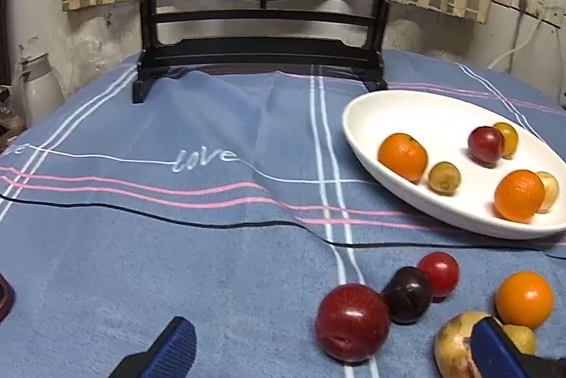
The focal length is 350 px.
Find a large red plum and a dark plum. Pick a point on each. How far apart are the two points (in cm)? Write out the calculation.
Large red plum: at (352, 323), depth ~ 15.5 cm
Dark plum: at (408, 295), depth ~ 18.2 cm
Difference in the image plane ~ 3.3 cm
Depth difference = 18.2 - 15.5 = 2.7 cm
Distance = sqrt(difference in the image plane**2 + depth difference**2) = sqrt(3.3**2 + 2.7**2) = 4.3 cm
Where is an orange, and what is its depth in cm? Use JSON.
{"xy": [524, 300], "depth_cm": 18.0}
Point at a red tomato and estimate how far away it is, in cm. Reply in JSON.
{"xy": [439, 273], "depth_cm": 19.7}
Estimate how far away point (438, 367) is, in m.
0.16
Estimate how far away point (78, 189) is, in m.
0.24
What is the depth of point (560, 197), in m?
0.30
